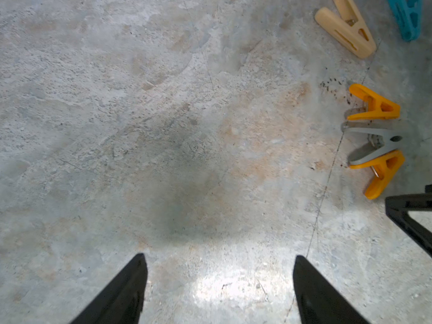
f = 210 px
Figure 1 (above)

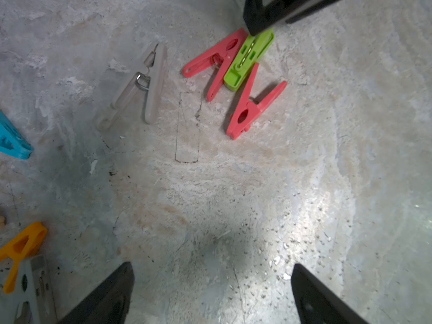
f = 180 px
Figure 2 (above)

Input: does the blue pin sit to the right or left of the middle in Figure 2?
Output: left
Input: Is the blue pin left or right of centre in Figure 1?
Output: right
